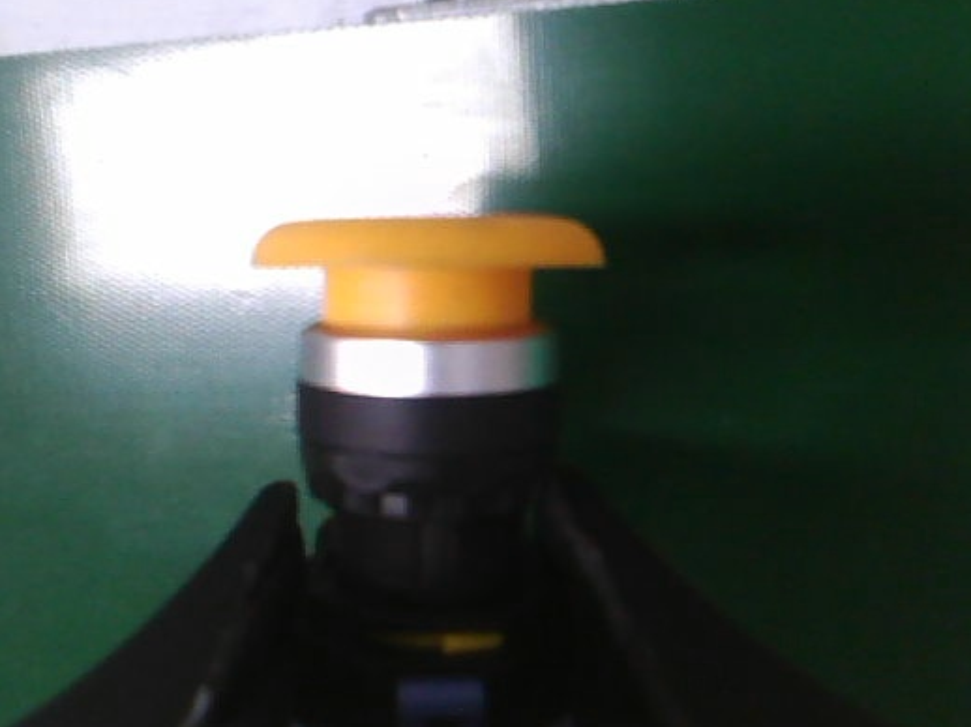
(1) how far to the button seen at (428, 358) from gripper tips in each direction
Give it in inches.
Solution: Left by 0.0 inches, then up by 1.3 inches, then back by 0.6 inches
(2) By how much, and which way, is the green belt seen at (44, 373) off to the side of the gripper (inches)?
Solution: Left by 2.7 inches
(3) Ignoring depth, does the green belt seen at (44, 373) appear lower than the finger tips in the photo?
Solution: No
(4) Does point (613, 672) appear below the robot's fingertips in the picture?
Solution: Yes
